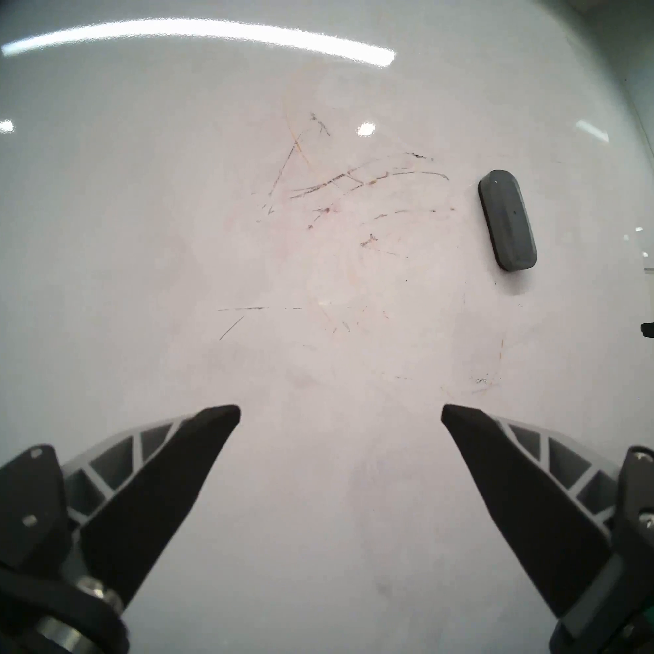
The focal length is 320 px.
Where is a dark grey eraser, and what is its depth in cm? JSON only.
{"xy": [500, 196], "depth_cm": 36.2}
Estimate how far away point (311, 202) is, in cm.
29.2
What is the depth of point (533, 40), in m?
0.506
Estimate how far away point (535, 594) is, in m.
0.370
